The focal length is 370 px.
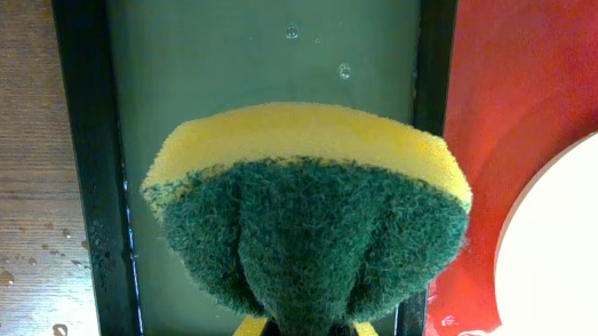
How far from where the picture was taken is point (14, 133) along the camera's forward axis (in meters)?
0.239

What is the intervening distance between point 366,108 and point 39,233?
0.754 feet

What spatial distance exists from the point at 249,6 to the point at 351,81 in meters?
0.071

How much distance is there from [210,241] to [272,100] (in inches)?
6.34

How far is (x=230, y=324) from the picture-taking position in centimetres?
25.2

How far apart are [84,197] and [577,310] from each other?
0.314 m

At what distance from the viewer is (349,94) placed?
21.7 centimetres

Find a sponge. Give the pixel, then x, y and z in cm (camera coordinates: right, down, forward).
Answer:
(307,231), at (0.1, 1.1, 6.3)

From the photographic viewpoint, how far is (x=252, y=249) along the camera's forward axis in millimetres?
68

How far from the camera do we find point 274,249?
66 mm

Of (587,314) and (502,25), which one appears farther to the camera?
(587,314)

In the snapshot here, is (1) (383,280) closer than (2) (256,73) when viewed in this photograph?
Yes

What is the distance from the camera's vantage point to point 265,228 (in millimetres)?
64

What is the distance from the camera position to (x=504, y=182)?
223 mm

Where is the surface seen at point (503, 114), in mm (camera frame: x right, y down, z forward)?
(121, -32, 215)

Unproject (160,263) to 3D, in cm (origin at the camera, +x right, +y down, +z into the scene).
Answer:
(-9.1, 6.3, 24.6)

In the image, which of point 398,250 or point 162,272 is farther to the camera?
point 162,272

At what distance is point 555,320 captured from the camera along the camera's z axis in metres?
0.238
